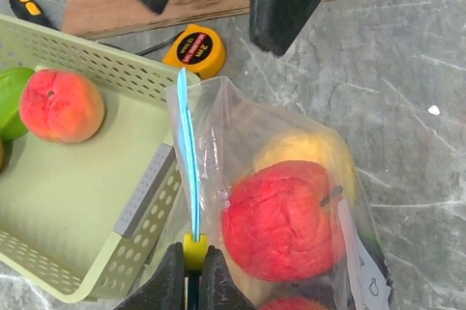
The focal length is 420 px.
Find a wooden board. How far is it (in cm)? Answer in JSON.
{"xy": [105, 13], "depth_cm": 49.6}
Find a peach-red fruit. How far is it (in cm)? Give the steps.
Position in the image: (60, 103)
Edges: (19, 106), (103, 106)
Span in pixels = 103 - 19 = 84 px
True span: about 8.0 cm
Depth = focal length * true span / span in pixels = 420 * 8.0 / 84 = 40.0 cm
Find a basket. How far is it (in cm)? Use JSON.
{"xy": [66, 217], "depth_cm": 43.6}
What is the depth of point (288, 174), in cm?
21.7
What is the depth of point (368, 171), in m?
0.364
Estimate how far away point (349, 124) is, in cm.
38.2
